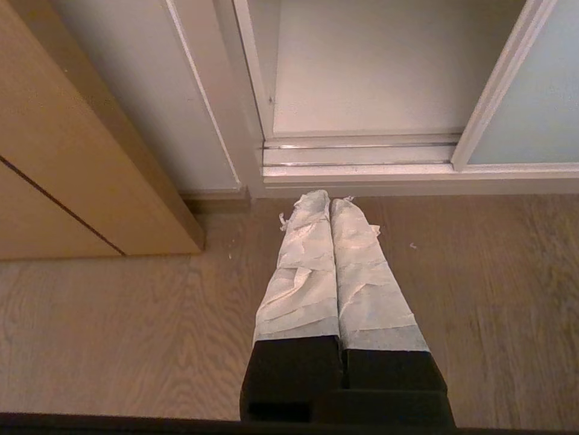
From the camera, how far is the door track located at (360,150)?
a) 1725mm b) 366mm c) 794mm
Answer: c)
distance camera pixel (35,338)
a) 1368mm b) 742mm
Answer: b)
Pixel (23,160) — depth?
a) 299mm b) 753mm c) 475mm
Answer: c)
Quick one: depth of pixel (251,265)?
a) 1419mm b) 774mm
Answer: b)
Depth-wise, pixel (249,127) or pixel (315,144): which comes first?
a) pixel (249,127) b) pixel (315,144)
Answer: a)
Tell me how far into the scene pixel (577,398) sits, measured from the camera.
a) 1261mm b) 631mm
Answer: b)
